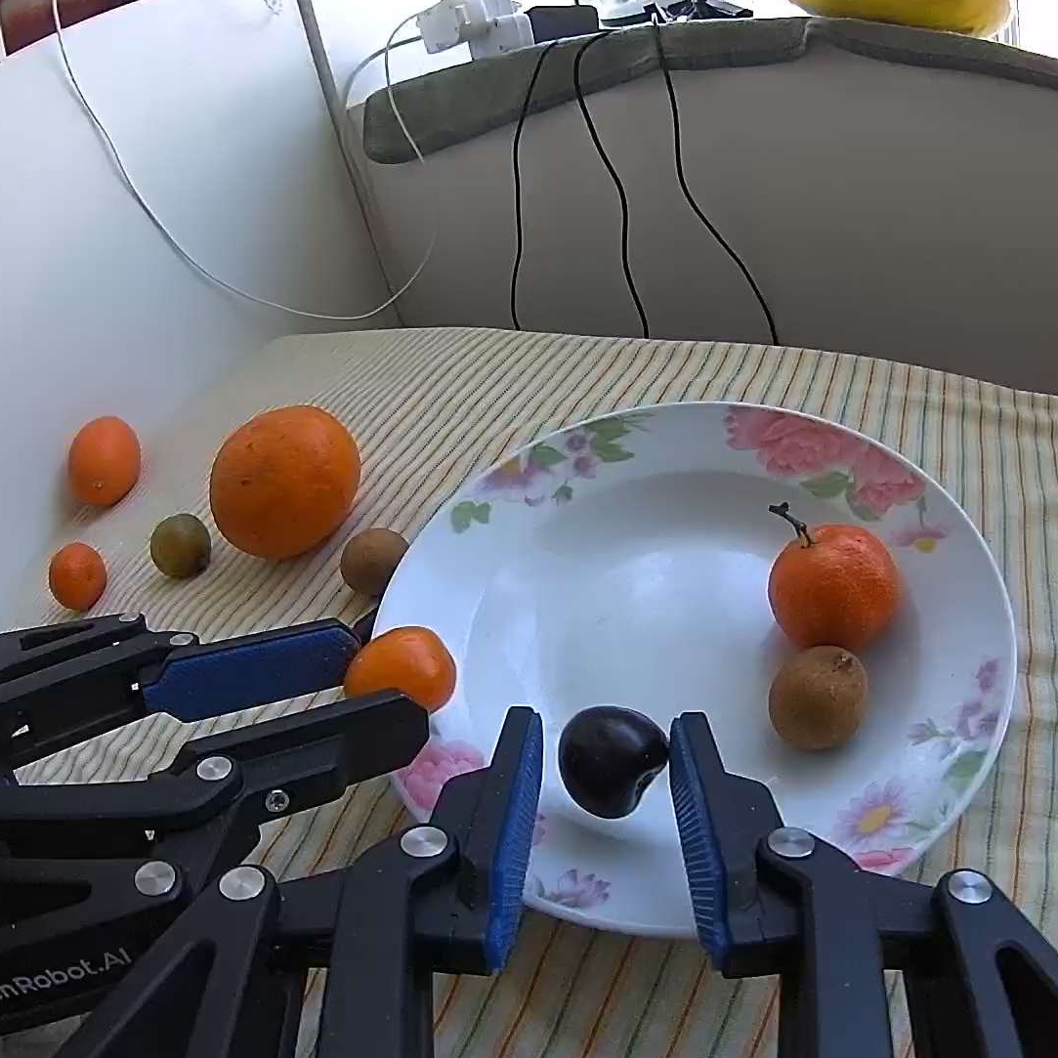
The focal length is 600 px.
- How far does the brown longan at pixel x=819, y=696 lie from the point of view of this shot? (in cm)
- 13.4 centimetres
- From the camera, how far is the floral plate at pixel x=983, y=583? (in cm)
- 13.9 centimetres
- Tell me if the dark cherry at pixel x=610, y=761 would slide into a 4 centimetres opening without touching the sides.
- yep
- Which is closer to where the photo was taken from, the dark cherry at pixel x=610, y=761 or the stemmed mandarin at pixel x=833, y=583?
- the dark cherry
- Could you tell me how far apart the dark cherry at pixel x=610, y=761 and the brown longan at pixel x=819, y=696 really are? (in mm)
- 55 millimetres
